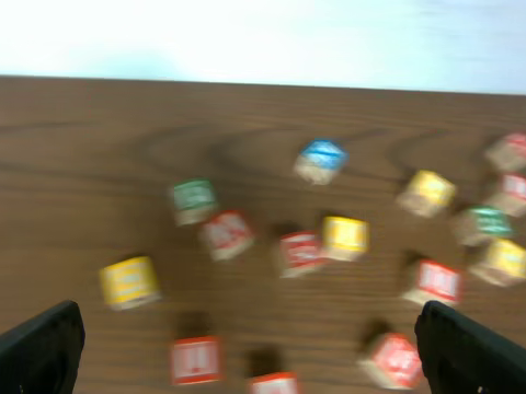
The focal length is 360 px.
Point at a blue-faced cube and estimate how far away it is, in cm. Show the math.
Location: (321, 160)
Edges: (305, 179), (335, 142)
Apparent span = sqrt((335 - 305)^2 + (179 - 142)^2) = 48 px
Physical span: about 4.8 cm
Distance from the camera = focal length * physical span / apparent span = 360 * 4.8 / 48 = 36.0 cm
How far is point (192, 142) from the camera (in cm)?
38.6
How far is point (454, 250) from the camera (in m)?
0.360
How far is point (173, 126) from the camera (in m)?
0.394
